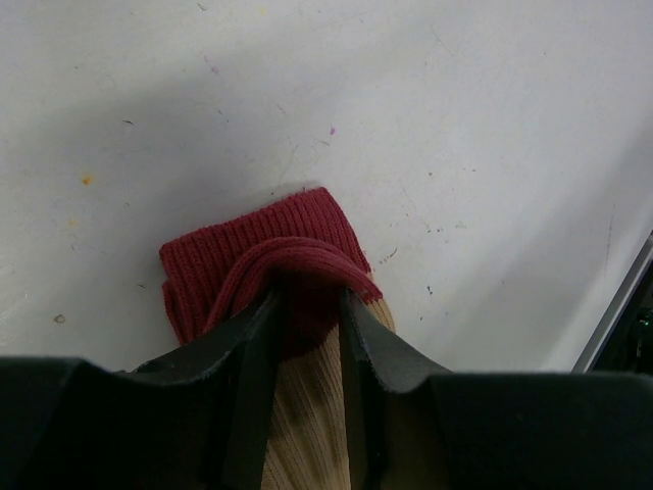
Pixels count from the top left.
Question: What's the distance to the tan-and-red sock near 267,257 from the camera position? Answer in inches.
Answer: 5.4 inches

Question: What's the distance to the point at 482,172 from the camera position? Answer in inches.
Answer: 9.5 inches

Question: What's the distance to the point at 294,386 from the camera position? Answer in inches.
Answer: 5.9 inches

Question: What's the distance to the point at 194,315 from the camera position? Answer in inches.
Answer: 5.3 inches

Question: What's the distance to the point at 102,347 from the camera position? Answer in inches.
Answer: 5.1 inches

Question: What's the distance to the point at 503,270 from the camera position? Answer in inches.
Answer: 10.4 inches

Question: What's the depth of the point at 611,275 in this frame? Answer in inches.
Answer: 14.9 inches

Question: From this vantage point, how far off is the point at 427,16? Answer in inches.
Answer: 8.1 inches

